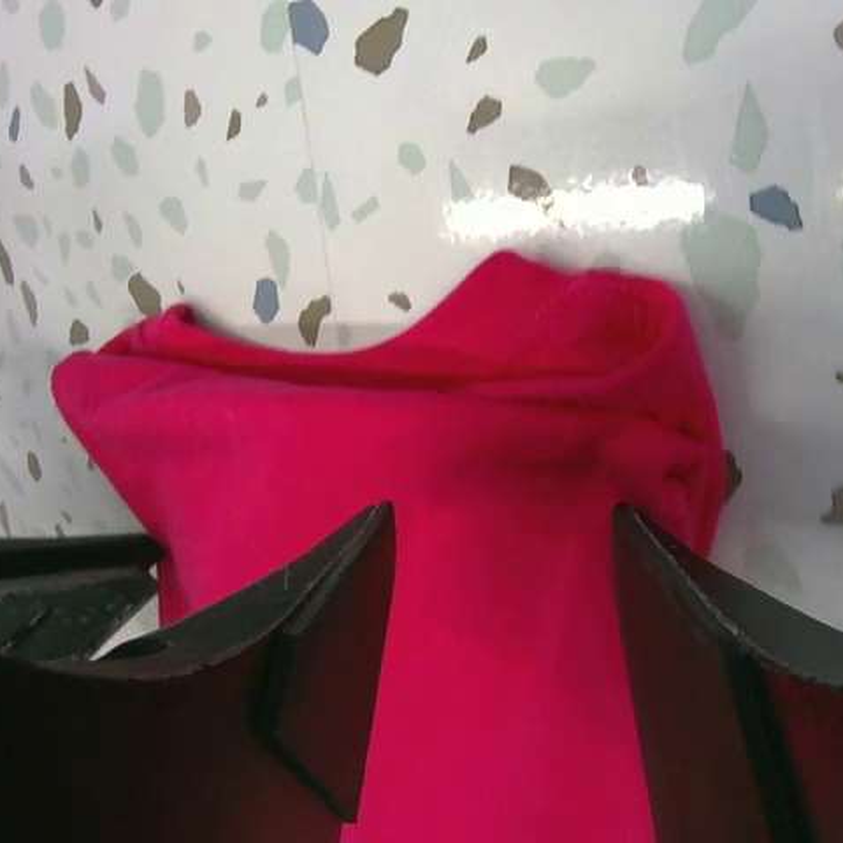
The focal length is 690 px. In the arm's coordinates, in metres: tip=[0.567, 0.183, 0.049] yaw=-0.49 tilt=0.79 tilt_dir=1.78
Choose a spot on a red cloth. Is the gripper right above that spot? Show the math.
Red cloth: at (547, 399)
Spot straight below the gripper: (541, 490)
Error right in the image: about 0.001 m
Error up in the image: about 0.022 m
Image right, in the arm's axes = (cos(yaw), sin(yaw)) = (cos(-0.49), sin(-0.49)) = (0.882, -0.471)
Image up, in the arm's axes = (-sin(yaw), cos(yaw)) = (0.471, 0.882)
Move = error right * image right + error up * image up = 0.001 * (0.882, -0.471) + 0.022 * (0.471, 0.882) = (0.011, 0.019) m
Goal = tip + move = (0.567, 0.183) + (0.011, 0.019) = (0.578, 0.202) m
Length of the move = sqrt(0.011^2 + 0.019^2) = 0.022 m
Lined up (within 0.02 m)? 0.022 >= 0.02, so no
